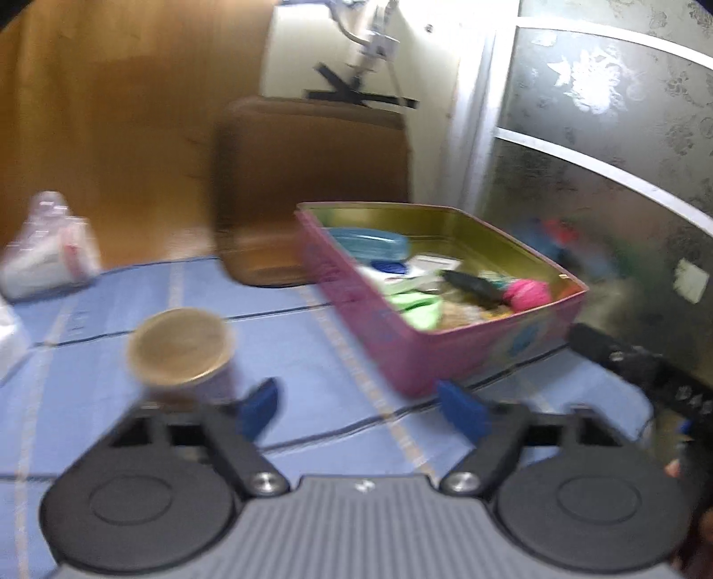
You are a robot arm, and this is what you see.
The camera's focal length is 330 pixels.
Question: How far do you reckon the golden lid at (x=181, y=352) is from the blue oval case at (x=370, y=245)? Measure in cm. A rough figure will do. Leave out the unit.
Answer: 26

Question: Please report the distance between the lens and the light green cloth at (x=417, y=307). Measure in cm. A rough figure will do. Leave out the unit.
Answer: 33

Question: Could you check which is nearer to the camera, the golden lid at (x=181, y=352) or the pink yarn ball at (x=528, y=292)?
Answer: golden lid

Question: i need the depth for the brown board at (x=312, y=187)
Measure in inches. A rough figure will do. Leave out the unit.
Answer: 20

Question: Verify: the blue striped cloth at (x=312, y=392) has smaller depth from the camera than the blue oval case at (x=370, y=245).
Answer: yes

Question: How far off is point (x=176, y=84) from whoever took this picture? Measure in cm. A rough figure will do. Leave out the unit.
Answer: 33

